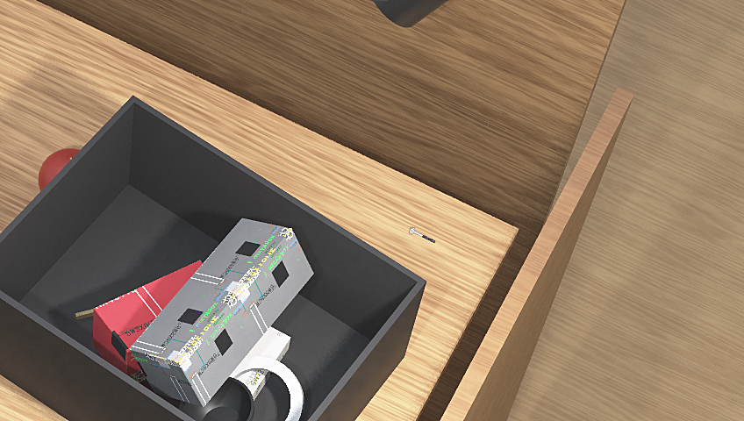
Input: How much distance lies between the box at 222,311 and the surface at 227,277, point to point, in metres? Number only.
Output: 0.05
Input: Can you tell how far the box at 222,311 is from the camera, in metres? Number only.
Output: 2.31
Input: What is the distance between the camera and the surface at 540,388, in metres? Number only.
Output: 3.48
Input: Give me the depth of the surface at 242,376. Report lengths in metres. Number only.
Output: 2.45
